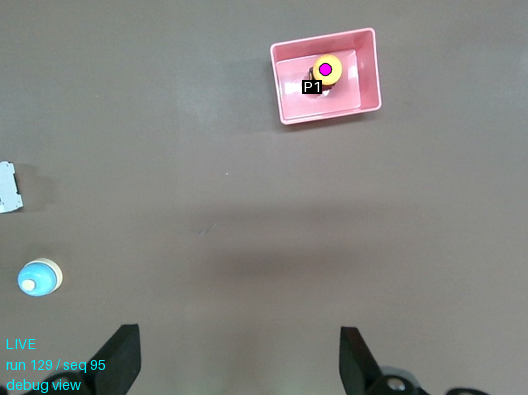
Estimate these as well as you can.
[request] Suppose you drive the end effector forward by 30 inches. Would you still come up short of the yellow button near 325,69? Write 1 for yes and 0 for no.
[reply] 0
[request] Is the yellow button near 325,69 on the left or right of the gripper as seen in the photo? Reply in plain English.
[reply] Compared with the jaws, the yellow button near 325,69 is off to the right.
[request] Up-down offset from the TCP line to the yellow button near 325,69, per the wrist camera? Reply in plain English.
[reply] The up/down move of the end effector in its own frame that lines it up with the yellow button near 325,69 is 8.5 inches up.
